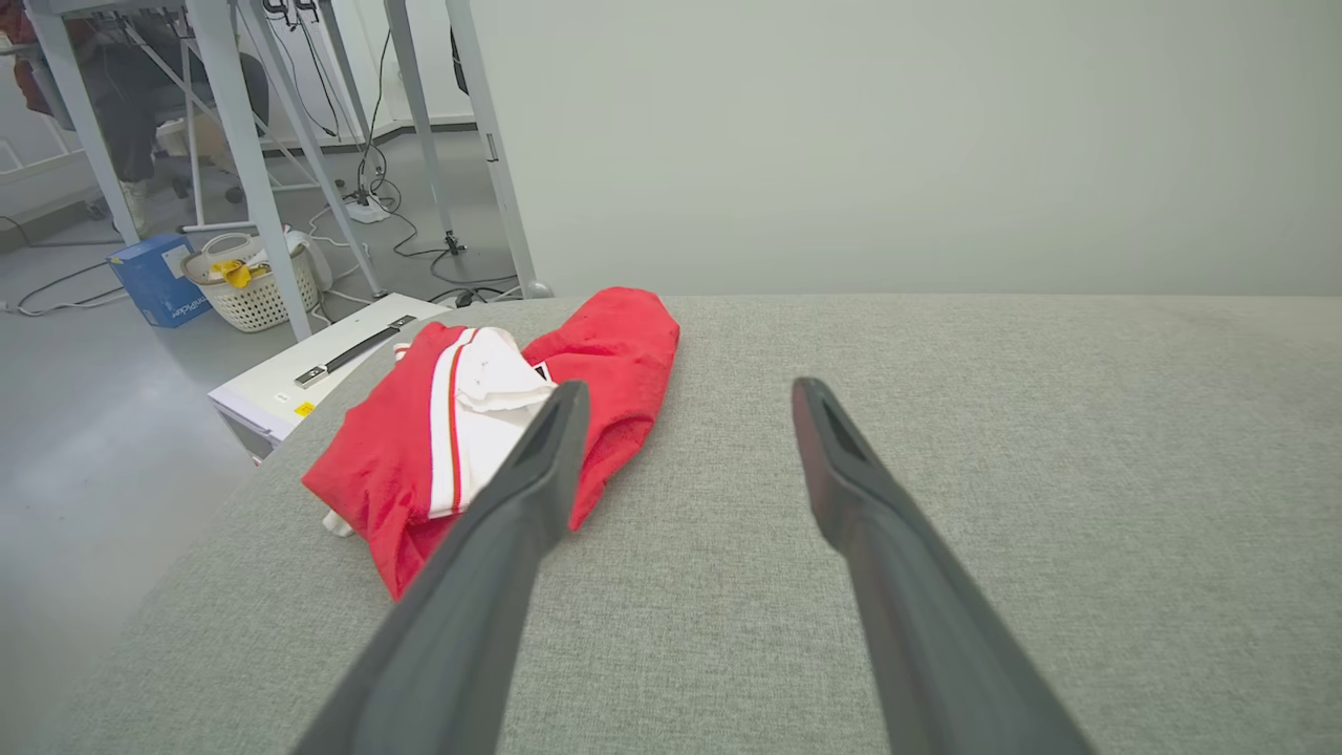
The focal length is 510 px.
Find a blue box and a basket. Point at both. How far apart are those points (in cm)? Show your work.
Blue box: pixel (170, 300), depth ≈ 110.1 cm
Basket: pixel (249, 305), depth ≈ 103.5 cm
Gap across the image ≈ 24.8 cm
Depth gap = 110.1 − 103.5 = 6.6 cm
Straight-line distance = √(gap across the image² + depth gap²) = √(24.8² + 6.6²) = 25.7 cm
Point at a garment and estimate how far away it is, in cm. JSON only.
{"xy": [389, 475], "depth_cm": 23.7}
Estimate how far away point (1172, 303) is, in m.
0.384
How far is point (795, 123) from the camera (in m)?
0.550
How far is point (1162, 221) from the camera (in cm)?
55.1
